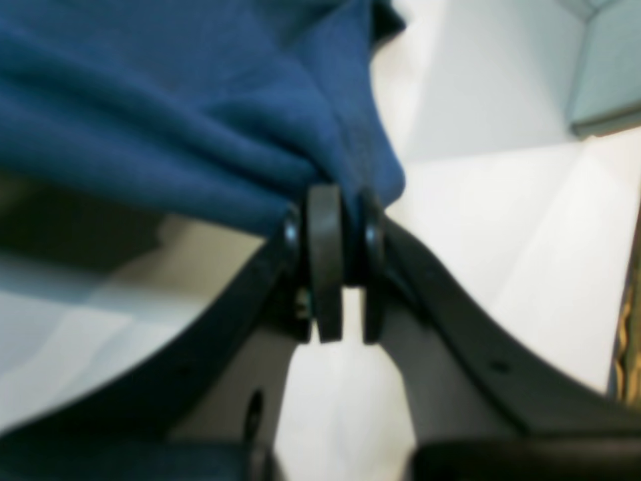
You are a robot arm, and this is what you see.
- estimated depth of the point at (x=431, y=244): 22.8 cm
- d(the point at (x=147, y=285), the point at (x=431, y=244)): 16.1 cm
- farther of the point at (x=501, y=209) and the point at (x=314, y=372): the point at (x=501, y=209)
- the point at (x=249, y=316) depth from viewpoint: 6.9 cm
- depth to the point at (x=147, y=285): 17.8 cm
